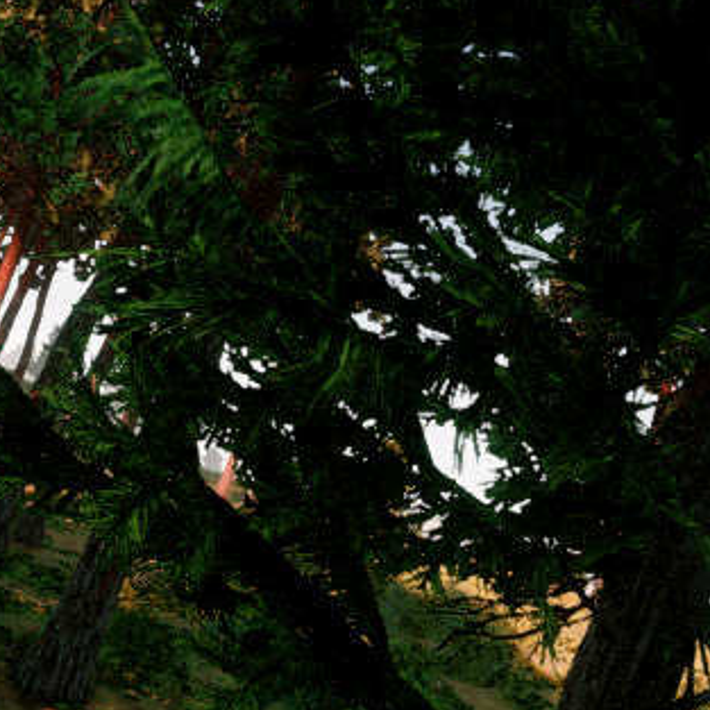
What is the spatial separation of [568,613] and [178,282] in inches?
98.4

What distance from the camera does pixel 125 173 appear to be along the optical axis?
47.1m

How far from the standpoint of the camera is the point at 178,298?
5.71 ft

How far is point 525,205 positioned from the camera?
3.46m

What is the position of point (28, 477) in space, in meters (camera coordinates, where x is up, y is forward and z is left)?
(-0.50, 2.83, 1.26)

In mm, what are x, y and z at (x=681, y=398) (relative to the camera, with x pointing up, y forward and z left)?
(-698, 10335, -4746)

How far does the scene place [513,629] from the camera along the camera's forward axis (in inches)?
1107

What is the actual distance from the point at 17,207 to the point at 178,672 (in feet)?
139

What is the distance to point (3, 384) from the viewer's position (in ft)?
10.5

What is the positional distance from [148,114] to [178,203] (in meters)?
0.11

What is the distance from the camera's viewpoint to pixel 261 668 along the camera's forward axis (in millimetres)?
1898

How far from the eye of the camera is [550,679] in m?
24.3

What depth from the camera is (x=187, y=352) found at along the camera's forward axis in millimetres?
2757

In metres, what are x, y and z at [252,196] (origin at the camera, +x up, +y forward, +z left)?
(2.39, 12.39, 1.59)

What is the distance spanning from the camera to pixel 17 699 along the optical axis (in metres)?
10.1
